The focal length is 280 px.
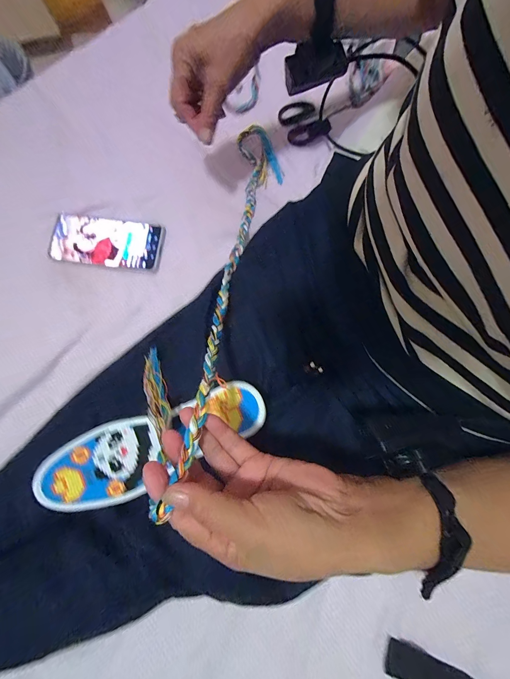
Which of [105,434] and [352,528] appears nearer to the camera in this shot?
[352,528]

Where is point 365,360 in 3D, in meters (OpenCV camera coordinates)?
(0.118, 0.022, 0.301)

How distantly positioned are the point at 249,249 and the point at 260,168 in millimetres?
174

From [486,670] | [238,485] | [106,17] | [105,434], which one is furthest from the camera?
[106,17]

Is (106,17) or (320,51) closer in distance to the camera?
(320,51)

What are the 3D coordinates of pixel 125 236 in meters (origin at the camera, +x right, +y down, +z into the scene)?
(-0.196, -0.157, 0.428)

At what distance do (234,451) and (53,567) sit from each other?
0.791 ft

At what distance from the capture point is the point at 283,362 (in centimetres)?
32.2

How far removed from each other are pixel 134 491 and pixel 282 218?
1.192 feet

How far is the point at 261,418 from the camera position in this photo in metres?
0.290

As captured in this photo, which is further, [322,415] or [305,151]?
[305,151]

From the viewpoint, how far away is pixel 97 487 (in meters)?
0.281

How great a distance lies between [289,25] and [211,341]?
327 millimetres

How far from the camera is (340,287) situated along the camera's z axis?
12.03 inches

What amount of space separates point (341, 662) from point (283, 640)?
0.071 m

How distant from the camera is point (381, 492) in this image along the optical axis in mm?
188

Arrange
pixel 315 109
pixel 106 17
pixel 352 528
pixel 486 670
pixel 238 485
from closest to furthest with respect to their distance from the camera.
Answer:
pixel 352 528
pixel 238 485
pixel 486 670
pixel 315 109
pixel 106 17

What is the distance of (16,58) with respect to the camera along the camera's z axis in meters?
0.874

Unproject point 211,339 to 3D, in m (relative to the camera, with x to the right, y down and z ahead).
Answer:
(-0.041, 0.000, 0.267)

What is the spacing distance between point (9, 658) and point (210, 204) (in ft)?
1.868

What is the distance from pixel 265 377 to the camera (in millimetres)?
321

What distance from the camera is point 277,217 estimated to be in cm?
38.4

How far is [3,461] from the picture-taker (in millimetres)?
347
